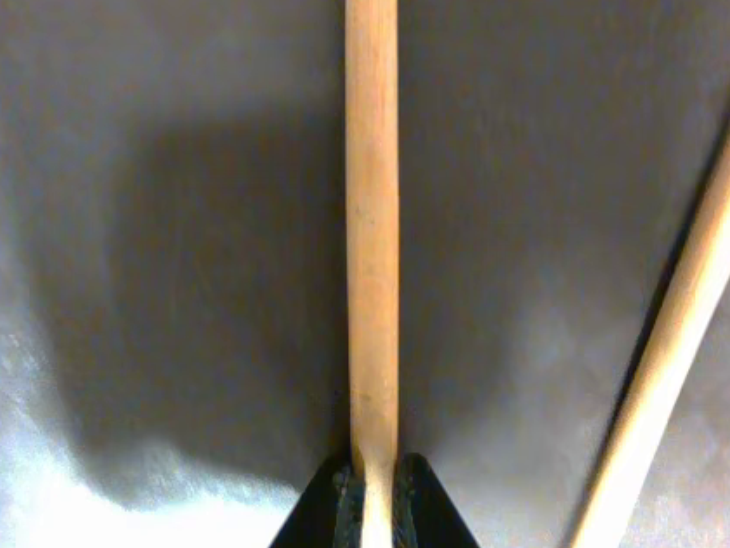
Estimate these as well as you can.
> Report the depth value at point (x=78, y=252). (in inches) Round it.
About 3 in.
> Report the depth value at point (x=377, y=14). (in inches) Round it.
About 3 in.
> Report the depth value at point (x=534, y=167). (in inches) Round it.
About 3 in.
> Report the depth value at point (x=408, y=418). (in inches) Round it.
About 4 in.
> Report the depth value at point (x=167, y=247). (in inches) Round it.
About 3 in.
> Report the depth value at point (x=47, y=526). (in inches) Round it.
About 3 in.
